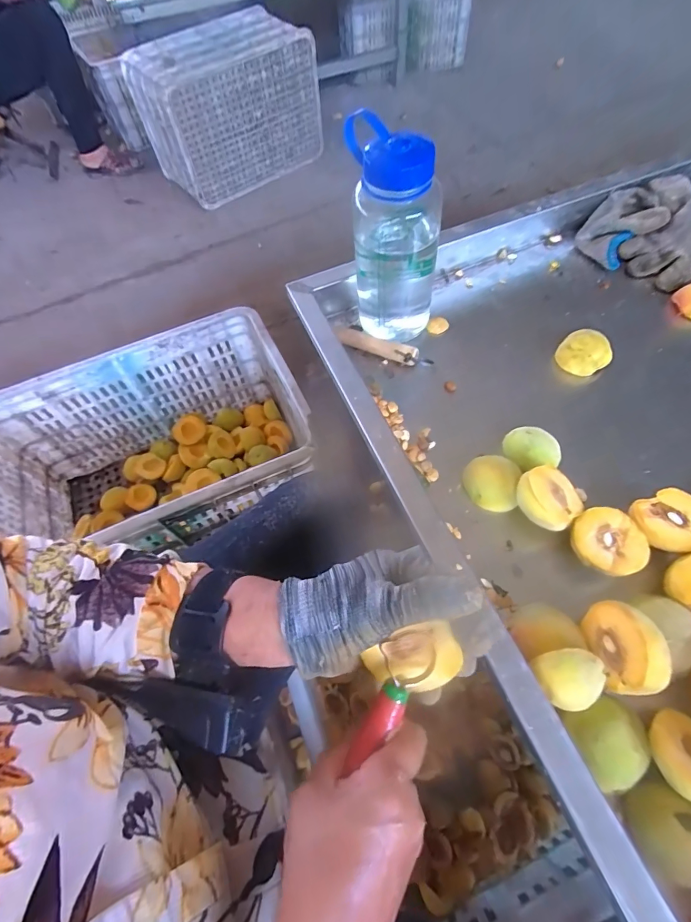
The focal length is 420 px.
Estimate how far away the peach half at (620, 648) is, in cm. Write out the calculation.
Endpoints: (606, 600), (650, 695)
Physical size ≈ 8.0 cm
Apparent size = √((650 - 606)² + (695 - 600)²) = 105 px
Distance from the camera = focal length × physical size / apparent size = 420 × 8.0 / 105 = 32.0 cm
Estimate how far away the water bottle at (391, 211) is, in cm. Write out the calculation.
Endpoints: (372, 112), (393, 340)
Physical size ≈ 25.4 cm
Apparent size = √((393 - 372)² + (340 - 112)²) = 229 px
Distance from the camera = focal length × physical size / apparent size = 420 × 25.4 / 229 = 46.6 cm
